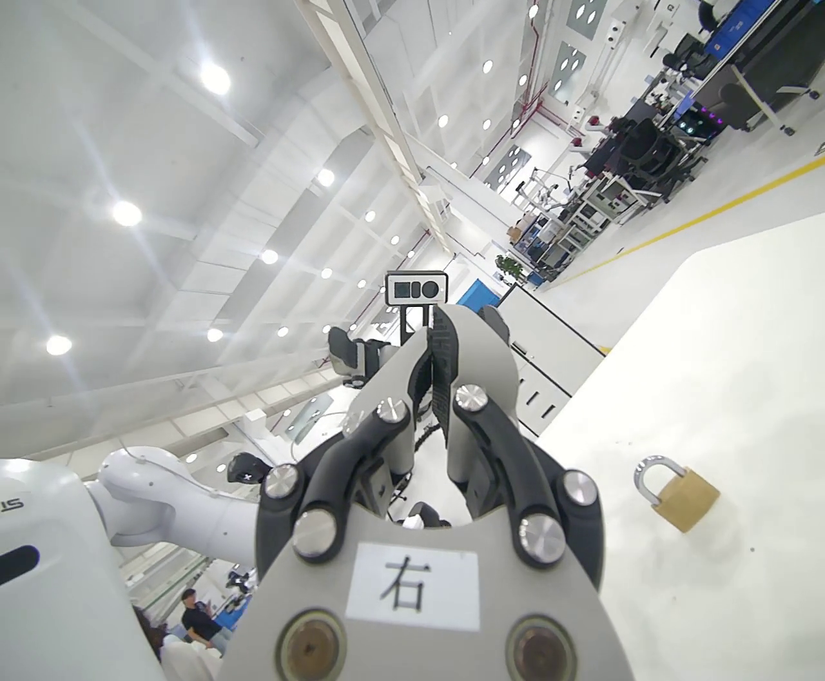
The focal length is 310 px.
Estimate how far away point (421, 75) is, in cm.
361.0
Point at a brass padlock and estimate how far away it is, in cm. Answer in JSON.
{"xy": [688, 495], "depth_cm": 23.0}
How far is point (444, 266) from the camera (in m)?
6.484
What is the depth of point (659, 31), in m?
2.896
